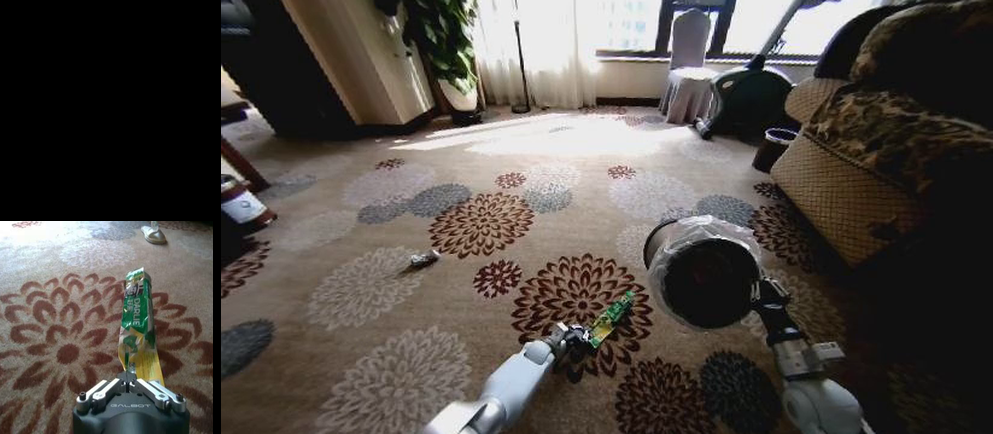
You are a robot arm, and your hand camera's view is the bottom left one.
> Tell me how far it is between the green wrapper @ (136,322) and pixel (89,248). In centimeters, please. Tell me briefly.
The estimated distance from pixel (89,248) to the green wrapper @ (136,322) is 50.8 cm.
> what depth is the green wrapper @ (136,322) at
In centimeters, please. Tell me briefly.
Seen from the camera, the green wrapper @ (136,322) lies at a depth of 26.9 cm.
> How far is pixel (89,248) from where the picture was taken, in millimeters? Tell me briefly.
The estimated depth of pixel (89,248) from the camera is 678 mm.
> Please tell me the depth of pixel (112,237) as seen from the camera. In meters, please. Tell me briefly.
The estimated depth of pixel (112,237) from the camera is 0.807 m.
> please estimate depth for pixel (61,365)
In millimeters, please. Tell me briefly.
Pixel (61,365) appears at a camera distance of 252 mm.
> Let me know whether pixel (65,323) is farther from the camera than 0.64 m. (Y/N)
N
